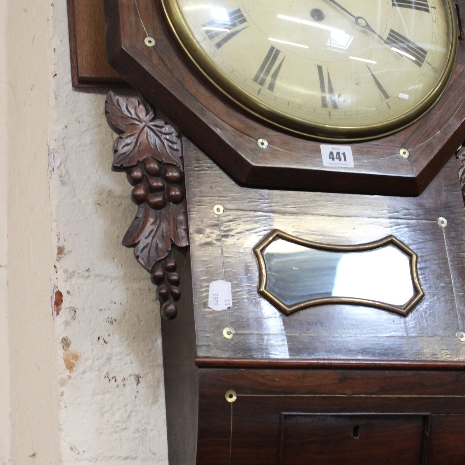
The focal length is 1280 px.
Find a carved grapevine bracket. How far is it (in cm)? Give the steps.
Pixel: (151, 192)
Opposite edges: (133, 96), (175, 316)
Span in pixels = sqrt((175 - 133)^2 + (316 - 96)^2) = 224 px
Real span ≈ 20.5 cm
Distance = focal length * real span / span in pixels = 1280 * 20.5 / 224 = 117.1 cm
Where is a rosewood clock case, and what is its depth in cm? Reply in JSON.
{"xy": [312, 363], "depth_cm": 113.6}
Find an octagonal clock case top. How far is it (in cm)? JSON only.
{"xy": [293, 19], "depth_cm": 125.3}
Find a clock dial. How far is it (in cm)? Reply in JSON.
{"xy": [308, 4], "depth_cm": 126.9}
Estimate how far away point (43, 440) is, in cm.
119.6
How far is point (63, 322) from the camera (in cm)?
119.6
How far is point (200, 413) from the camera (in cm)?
110.7
